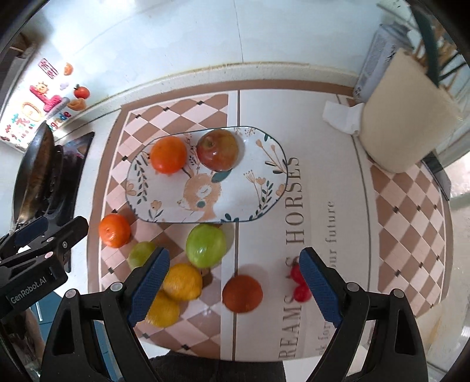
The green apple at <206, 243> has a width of 2.1 in.
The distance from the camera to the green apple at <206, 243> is 8.9 in.
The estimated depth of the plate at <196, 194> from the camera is 11.4 in.
